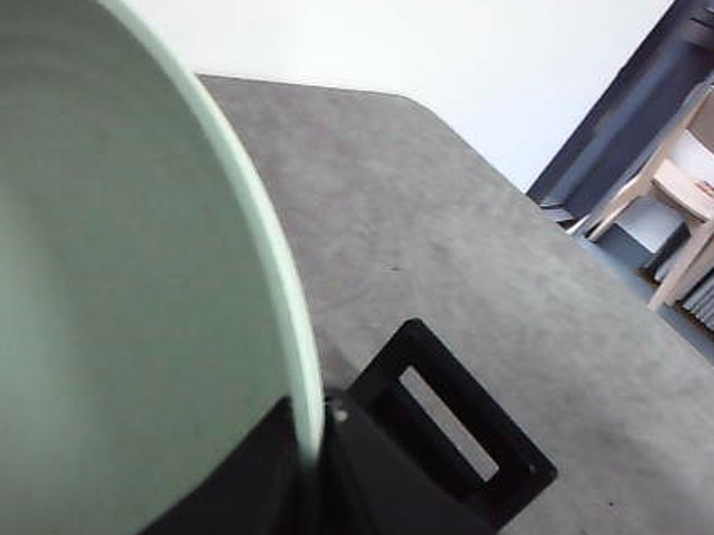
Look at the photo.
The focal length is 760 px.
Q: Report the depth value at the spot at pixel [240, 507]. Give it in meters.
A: Roughly 0.090 m.
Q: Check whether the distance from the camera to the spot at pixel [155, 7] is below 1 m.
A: Yes.
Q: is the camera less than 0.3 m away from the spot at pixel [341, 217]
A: No.
